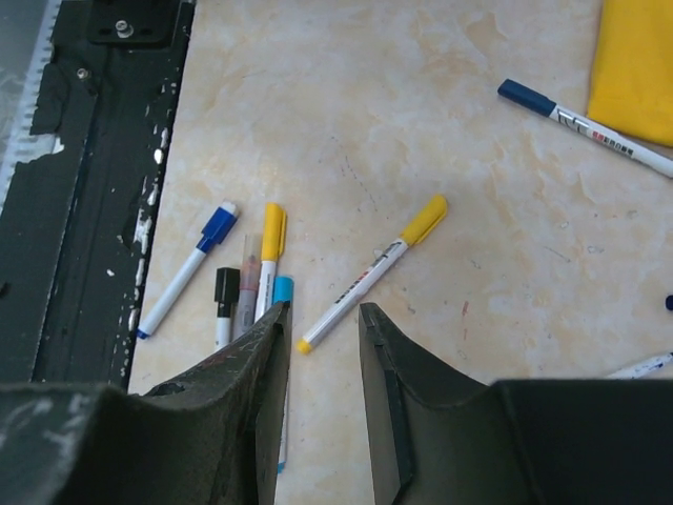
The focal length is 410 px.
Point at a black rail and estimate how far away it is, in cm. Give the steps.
Location: (95, 189)
Edges: (10, 176), (159, 203)
Size in the image = √((159 − 10)² + (203 − 176)²) = 151 px
Actual size ≈ 12.0 cm
Depth = focal length × actual size / size in the image = 410 × 12.0 / 151 = 32.6 cm
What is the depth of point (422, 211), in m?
0.283
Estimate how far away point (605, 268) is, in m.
0.274
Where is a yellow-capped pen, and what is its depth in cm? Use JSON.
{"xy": [373, 271], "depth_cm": 27.3}
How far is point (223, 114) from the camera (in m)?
0.324
